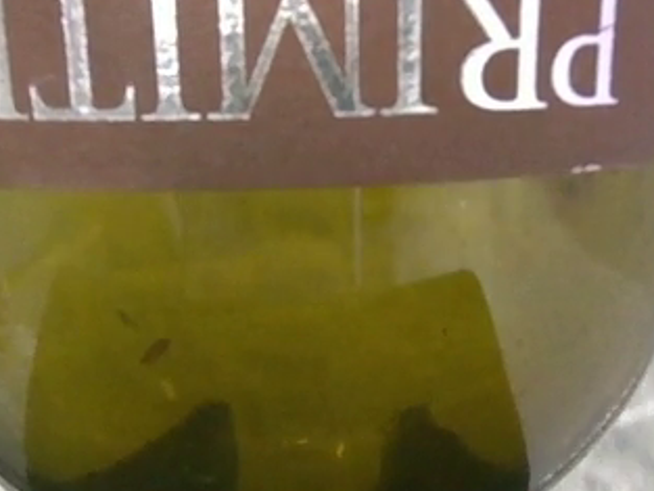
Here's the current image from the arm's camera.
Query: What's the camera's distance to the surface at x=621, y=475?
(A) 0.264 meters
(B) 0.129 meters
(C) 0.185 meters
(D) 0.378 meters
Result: (D) 0.378 meters
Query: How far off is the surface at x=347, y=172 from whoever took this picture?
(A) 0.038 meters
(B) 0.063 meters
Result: (B) 0.063 meters
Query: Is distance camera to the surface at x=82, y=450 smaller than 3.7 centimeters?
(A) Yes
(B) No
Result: (B) No
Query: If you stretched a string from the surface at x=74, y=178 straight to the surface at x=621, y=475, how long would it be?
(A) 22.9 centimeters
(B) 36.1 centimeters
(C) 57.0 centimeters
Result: (B) 36.1 centimeters
